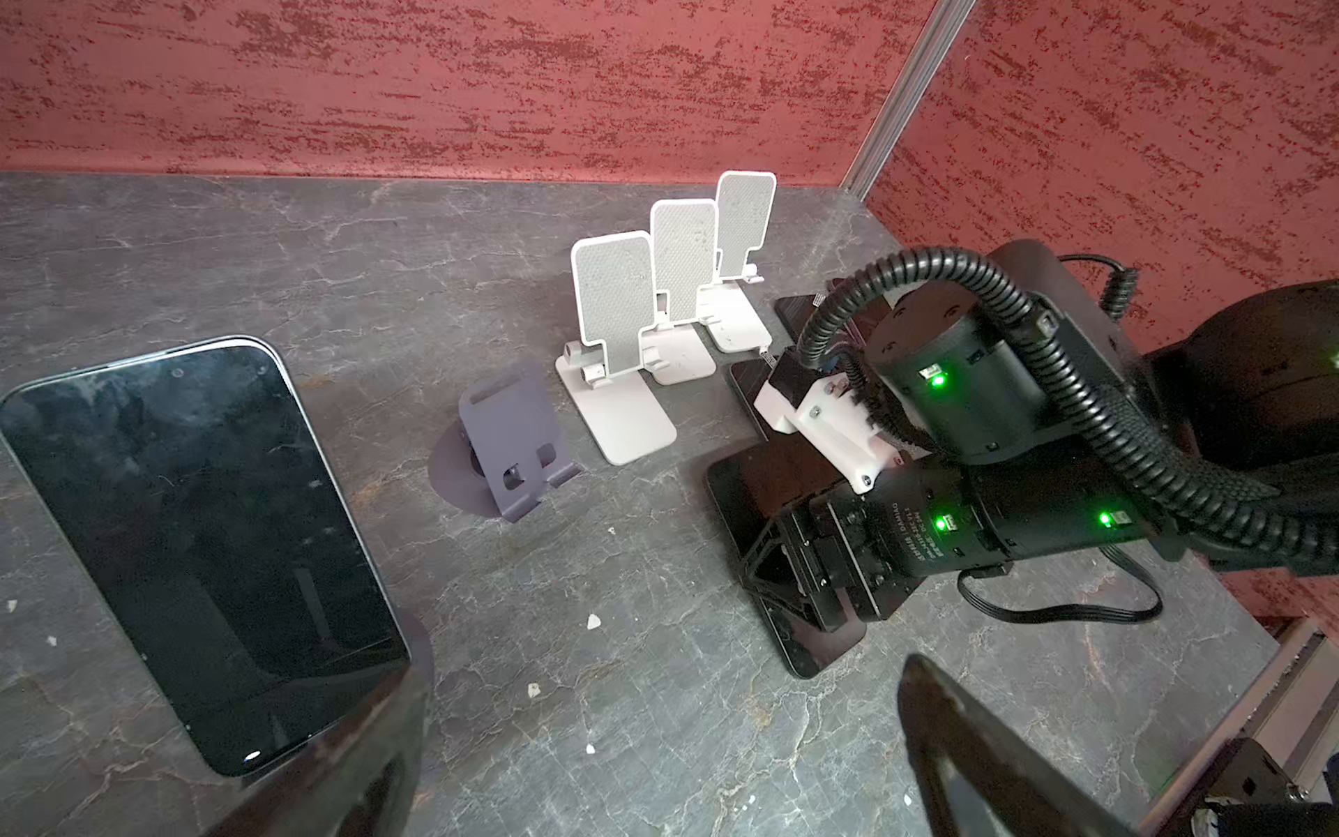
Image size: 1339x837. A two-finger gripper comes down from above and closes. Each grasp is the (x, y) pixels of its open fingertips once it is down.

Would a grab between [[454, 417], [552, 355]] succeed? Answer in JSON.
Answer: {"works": false, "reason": "slips"}

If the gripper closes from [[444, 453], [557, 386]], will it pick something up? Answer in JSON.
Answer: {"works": true}

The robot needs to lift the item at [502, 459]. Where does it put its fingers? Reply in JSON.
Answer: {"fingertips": [[451, 460], [562, 393]]}

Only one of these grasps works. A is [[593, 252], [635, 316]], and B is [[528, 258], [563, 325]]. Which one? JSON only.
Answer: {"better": "A", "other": "misses"}

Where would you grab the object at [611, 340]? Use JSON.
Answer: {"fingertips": [[551, 281], [667, 284]]}

